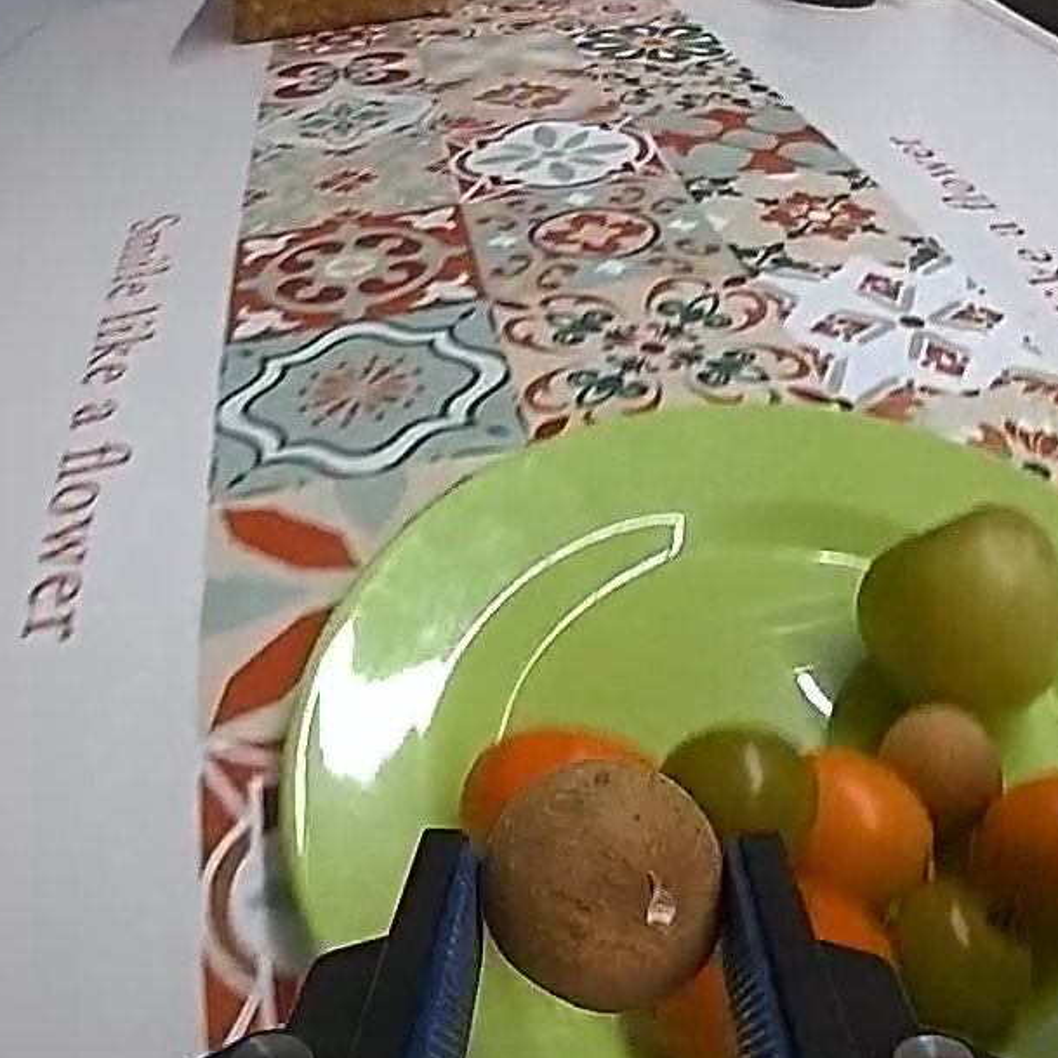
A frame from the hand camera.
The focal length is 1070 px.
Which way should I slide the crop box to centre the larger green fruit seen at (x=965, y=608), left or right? right
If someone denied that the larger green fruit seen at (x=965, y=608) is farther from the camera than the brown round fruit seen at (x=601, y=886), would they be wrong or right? wrong
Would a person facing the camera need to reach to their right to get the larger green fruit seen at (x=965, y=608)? no
